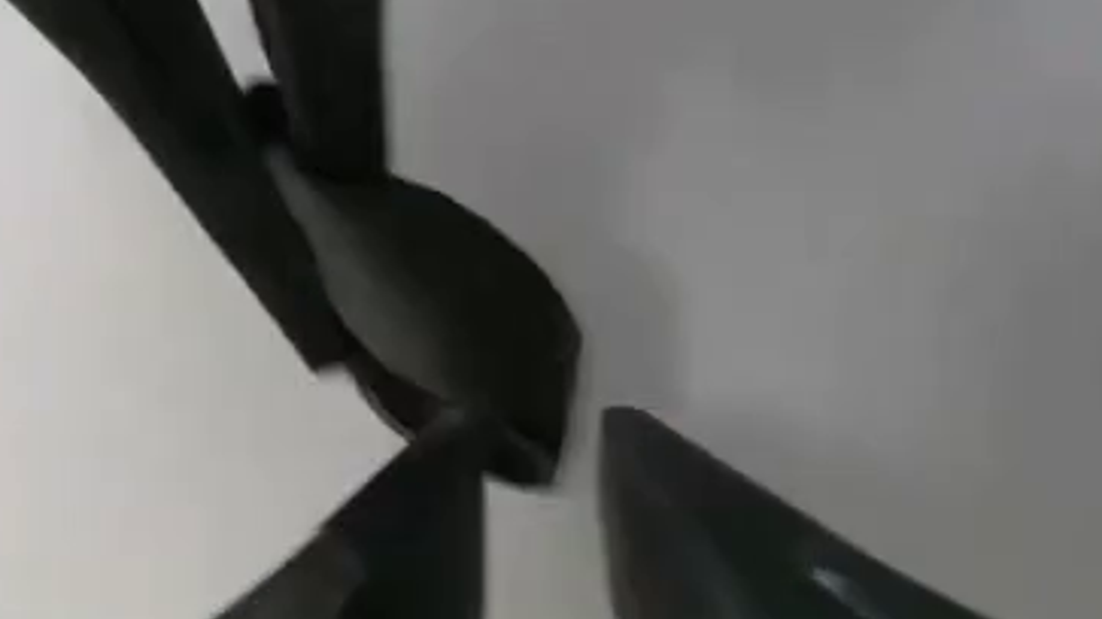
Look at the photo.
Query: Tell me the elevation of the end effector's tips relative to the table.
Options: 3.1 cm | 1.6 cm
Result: 3.1 cm
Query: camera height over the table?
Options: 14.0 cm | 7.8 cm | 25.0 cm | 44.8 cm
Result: 14.0 cm
